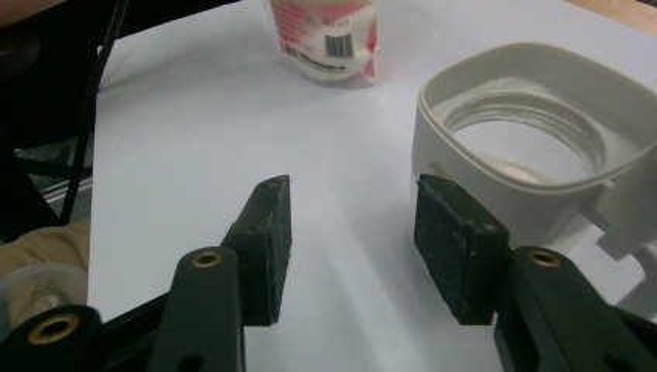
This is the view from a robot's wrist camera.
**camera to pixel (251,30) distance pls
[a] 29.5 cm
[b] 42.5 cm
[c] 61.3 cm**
[b] 42.5 cm

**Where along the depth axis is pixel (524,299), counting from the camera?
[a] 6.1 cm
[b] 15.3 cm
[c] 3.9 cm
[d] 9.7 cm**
[a] 6.1 cm

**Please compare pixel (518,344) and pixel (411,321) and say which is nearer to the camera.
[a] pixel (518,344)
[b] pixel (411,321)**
[a] pixel (518,344)

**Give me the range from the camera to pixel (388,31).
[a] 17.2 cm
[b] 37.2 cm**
[b] 37.2 cm

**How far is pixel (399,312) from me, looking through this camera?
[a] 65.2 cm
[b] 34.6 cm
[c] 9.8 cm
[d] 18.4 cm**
[d] 18.4 cm

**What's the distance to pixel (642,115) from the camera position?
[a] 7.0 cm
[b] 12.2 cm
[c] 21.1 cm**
[b] 12.2 cm

